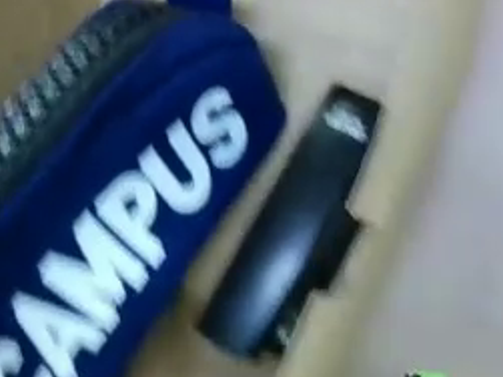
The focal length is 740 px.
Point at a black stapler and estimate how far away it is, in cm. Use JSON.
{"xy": [301, 235], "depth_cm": 25.8}
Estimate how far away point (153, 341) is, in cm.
35.1
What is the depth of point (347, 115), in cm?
25.3
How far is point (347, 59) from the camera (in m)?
0.300
